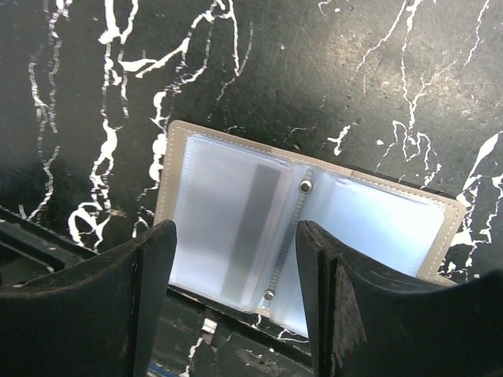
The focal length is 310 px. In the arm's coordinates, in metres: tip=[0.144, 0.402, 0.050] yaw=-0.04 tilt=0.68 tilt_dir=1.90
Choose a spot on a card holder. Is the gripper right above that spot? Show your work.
Card holder: at (236, 195)
Where the gripper would land: (251, 207)
Gap right in the picture ≈ -0.008 m
Gap up in the picture ≈ 0.007 m
Picture right, in the arm's axes = (cos(yaw), sin(yaw)) = (cos(-0.04), sin(-0.04)) = (0.999, -0.040)
Picture up, in the arm's axes = (-sin(yaw), cos(yaw)) = (0.040, 0.999)
Move = gap right × picture right + gap up × picture up = -0.008 × (0.999, -0.040) + 0.007 × (0.040, 0.999) = (-0.008, 0.007) m
New position = tip + move = (0.144, 0.402) + (-0.008, 0.007) = (0.136, 0.409) m
Distance to move = √((-0.008)² + 0.007²) = 0.011 m
Lined up (within 0.02 m)? 0.011 < 0.02, so yes
